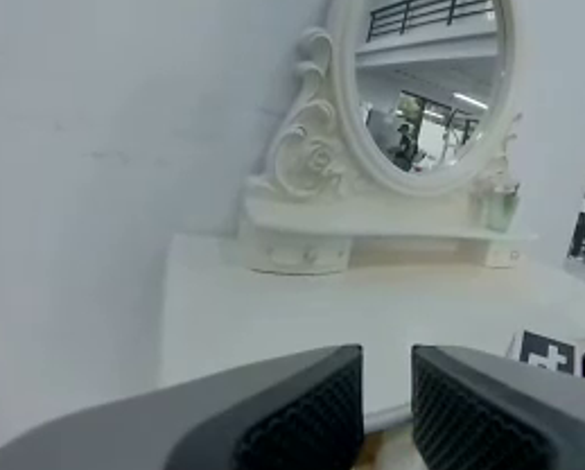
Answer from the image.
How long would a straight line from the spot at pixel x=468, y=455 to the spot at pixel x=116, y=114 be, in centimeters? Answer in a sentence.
Measured in 3D, the distance from the spot at pixel x=468, y=455 to the spot at pixel x=116, y=114 is 65.7 cm.
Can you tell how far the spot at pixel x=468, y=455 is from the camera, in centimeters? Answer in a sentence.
From the viewpoint of this photo, the spot at pixel x=468, y=455 is 7.9 cm away.
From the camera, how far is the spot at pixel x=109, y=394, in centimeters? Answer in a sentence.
The distance from the camera to the spot at pixel x=109, y=394 is 73.1 cm.
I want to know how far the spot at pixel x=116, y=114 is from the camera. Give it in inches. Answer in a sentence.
From where the picture was taken, the spot at pixel x=116, y=114 is about 22.4 in away.
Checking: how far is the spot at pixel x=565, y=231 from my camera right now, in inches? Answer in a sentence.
The range from the camera to the spot at pixel x=565, y=231 is 39.5 in.
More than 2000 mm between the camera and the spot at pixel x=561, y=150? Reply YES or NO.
NO.
